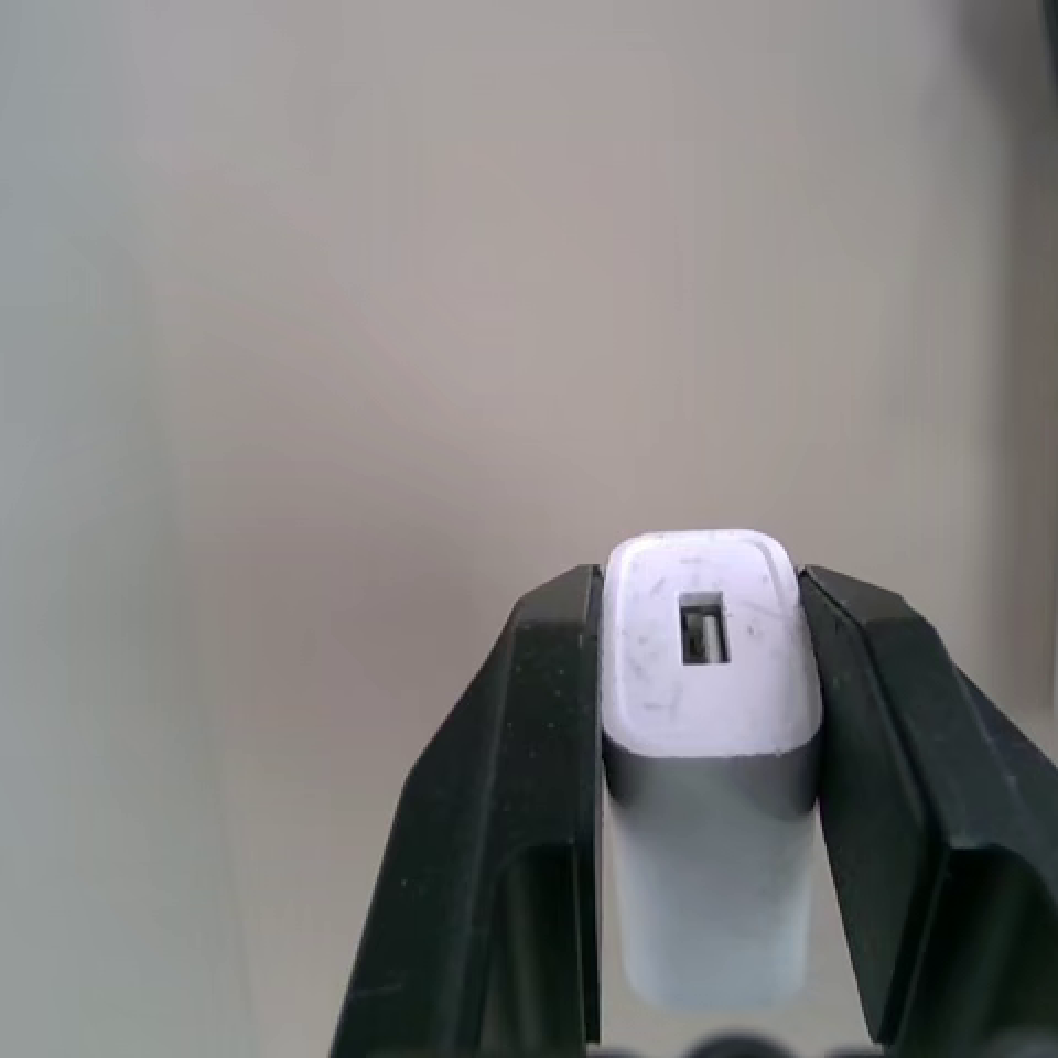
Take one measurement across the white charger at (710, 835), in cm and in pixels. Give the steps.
Actual size ≈ 5.4 cm
Opposite edges: (710, 532), (710, 1008)
Size in pixels = 1008 - 532 = 476 px
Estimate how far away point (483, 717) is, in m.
0.069
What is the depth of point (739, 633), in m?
0.089
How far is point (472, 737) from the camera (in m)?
0.068
